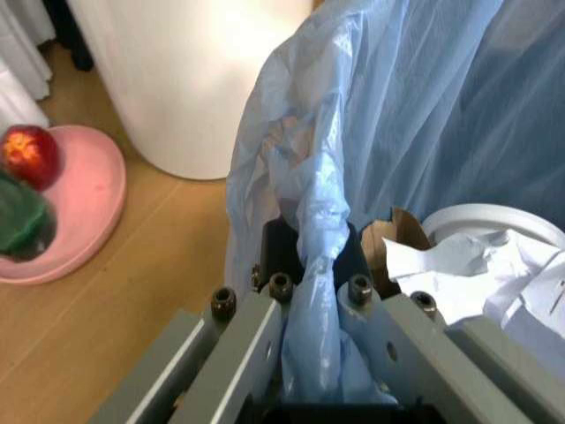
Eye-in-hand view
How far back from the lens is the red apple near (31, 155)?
400 millimeters from the camera.
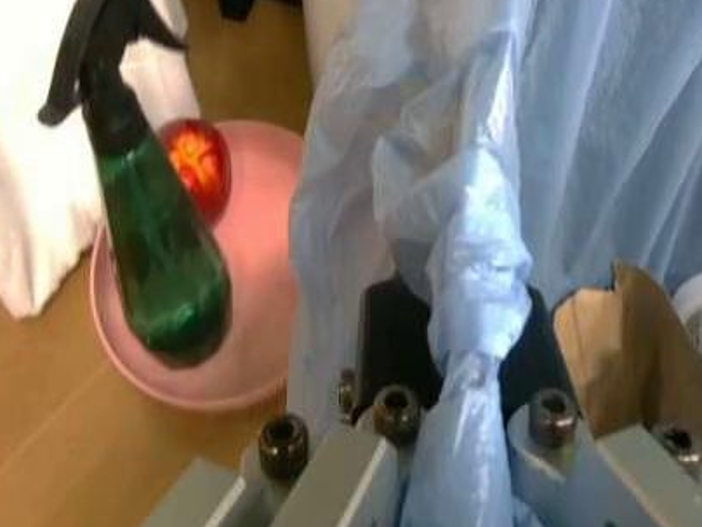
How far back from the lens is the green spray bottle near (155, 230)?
375 millimeters from the camera.
